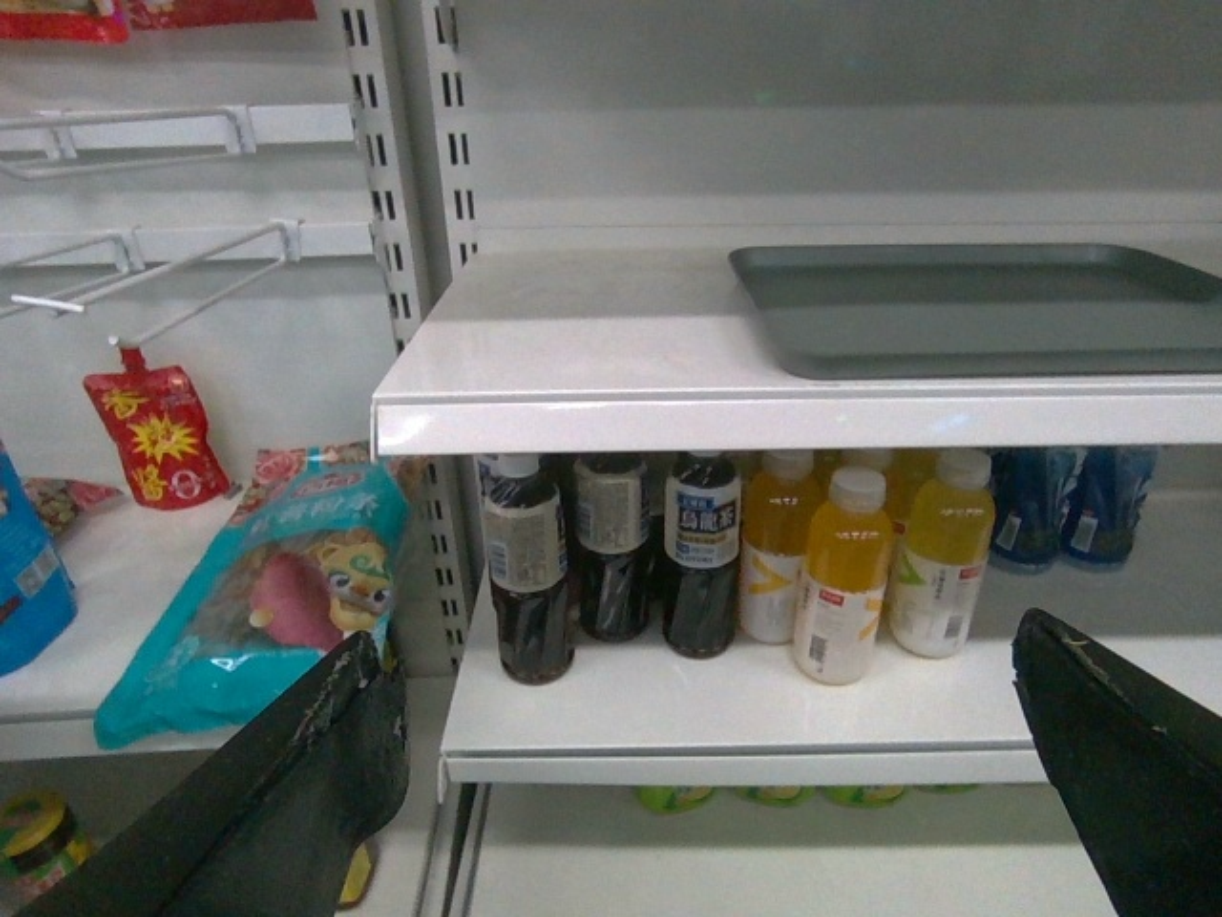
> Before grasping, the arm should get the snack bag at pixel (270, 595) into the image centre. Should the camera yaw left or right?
left
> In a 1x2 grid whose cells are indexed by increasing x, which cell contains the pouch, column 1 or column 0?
column 0
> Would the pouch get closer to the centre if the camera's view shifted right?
no
